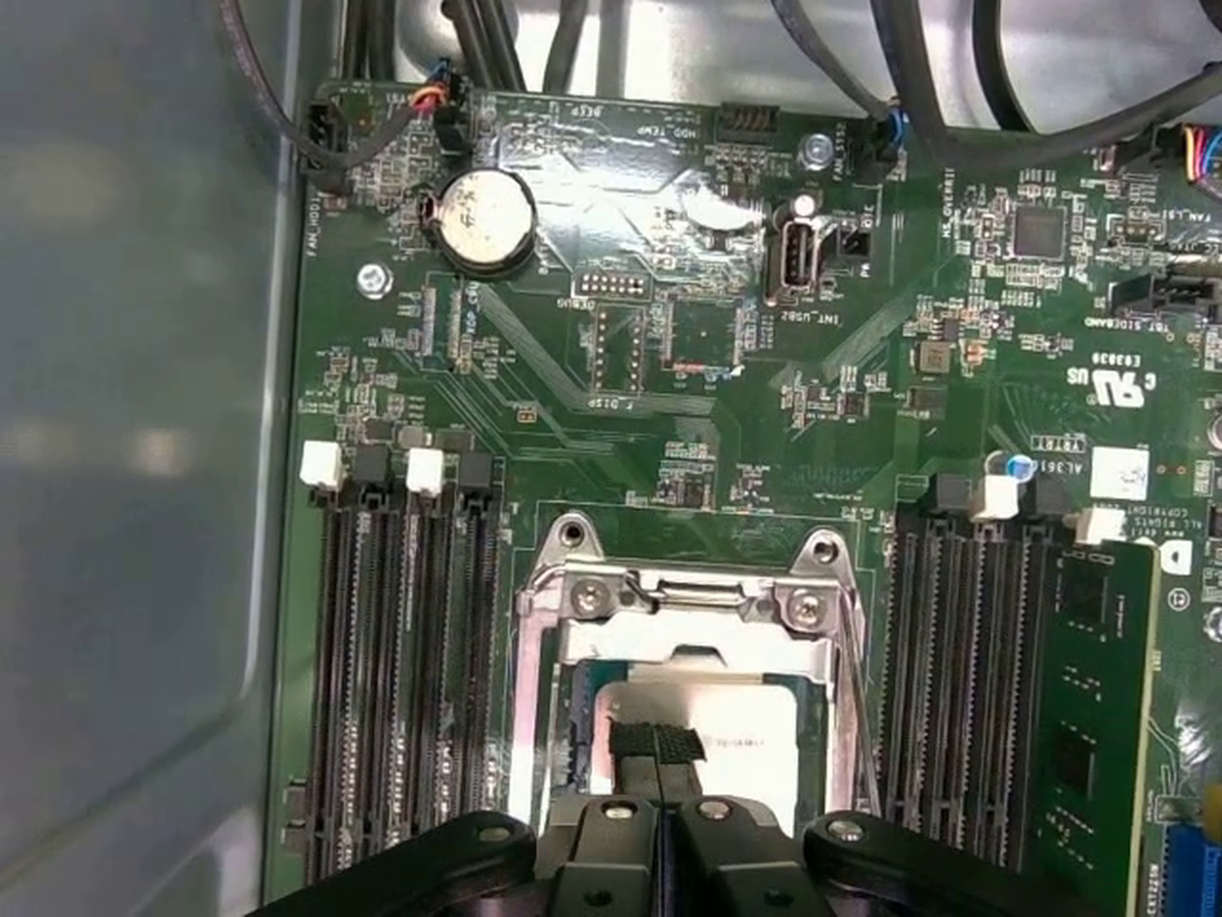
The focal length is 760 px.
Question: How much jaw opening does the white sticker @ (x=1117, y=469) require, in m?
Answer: Looks like 0.014 m.

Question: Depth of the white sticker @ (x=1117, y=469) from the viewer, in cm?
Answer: 17.2 cm.

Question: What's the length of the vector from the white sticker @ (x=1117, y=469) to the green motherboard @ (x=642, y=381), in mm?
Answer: Straight line: 111 mm.

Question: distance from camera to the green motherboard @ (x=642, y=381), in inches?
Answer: Approximately 6.6 in.

